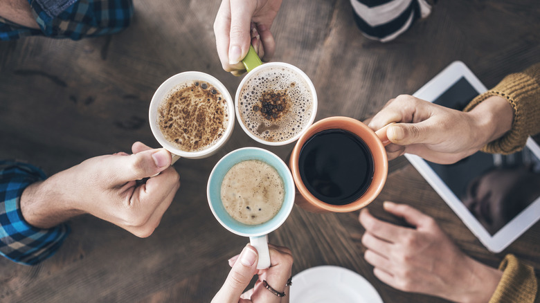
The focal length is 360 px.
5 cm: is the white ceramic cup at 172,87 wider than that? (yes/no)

yes

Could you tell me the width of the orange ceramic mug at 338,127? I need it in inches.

about 3.5 in

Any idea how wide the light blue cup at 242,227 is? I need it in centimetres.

about 8.3 cm

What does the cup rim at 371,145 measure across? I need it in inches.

about 3.4 in

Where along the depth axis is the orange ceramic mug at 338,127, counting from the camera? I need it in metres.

about 0.353 m

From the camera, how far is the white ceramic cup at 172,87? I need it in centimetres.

about 36.5 cm

